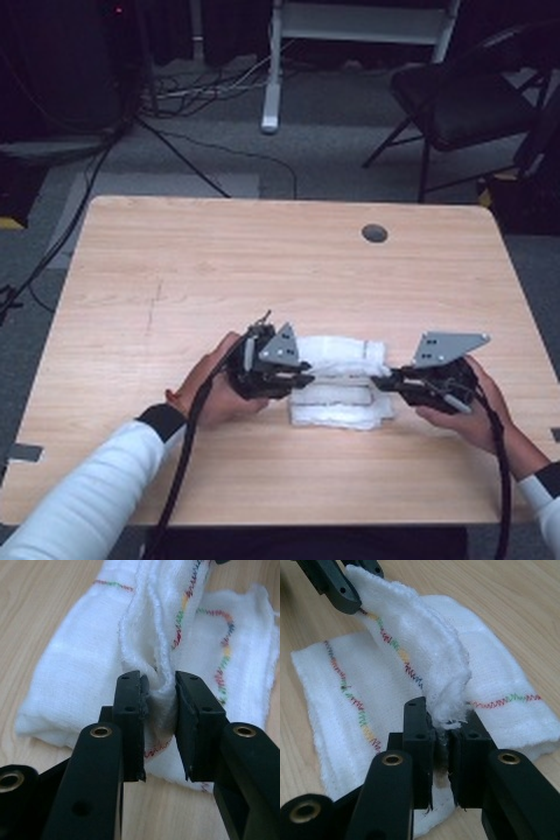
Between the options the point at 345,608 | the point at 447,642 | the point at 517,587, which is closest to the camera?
the point at 447,642

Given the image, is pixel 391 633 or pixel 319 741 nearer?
pixel 391 633

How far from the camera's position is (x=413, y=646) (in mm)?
108

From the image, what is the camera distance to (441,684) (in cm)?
9.2

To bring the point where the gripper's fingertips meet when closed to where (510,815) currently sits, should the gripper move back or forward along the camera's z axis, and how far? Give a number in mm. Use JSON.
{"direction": "back", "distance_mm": 56}

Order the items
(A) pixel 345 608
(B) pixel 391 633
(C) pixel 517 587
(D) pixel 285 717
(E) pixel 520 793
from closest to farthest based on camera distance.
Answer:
(E) pixel 520 793 < (B) pixel 391 633 < (A) pixel 345 608 < (D) pixel 285 717 < (C) pixel 517 587

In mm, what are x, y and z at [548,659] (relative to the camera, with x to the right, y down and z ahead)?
(106, -33, 211)

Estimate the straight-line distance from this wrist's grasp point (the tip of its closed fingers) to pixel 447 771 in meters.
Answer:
0.029

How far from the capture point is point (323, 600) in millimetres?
232

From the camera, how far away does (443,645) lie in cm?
9.4

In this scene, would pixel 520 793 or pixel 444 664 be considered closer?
pixel 520 793

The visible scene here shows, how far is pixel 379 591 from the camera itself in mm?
116

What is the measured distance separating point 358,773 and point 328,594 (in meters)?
0.103

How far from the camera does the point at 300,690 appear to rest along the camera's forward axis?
17.8 centimetres

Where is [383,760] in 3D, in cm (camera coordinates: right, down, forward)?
(-1.0, 1.6, 6.7)

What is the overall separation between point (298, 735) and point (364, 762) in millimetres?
55

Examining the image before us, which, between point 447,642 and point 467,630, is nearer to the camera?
point 447,642

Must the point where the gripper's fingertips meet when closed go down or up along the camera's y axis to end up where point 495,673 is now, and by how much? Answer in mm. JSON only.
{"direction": "up", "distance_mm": 23}

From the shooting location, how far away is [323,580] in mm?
143

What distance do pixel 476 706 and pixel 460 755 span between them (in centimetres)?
7.7

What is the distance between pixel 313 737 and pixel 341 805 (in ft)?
0.362

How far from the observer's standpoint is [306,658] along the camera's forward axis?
7.26 inches

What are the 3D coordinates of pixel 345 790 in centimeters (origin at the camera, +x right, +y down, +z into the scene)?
(-3.7, 4.5, 12.4)

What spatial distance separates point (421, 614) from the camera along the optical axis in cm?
9.9

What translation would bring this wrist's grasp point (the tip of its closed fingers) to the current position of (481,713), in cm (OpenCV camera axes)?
(2.8, 0.1, 3.3)

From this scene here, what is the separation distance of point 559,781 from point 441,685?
0.373 ft

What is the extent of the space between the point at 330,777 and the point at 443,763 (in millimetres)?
84
